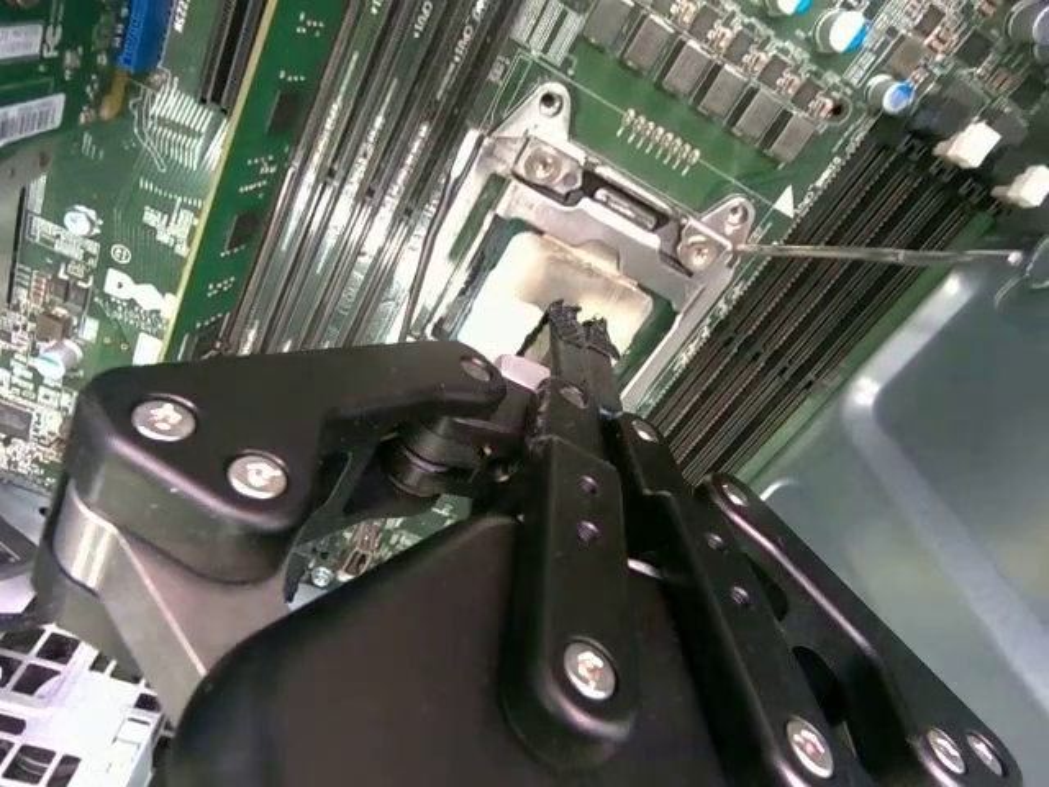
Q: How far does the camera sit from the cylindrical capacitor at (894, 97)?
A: 14.7 centimeters
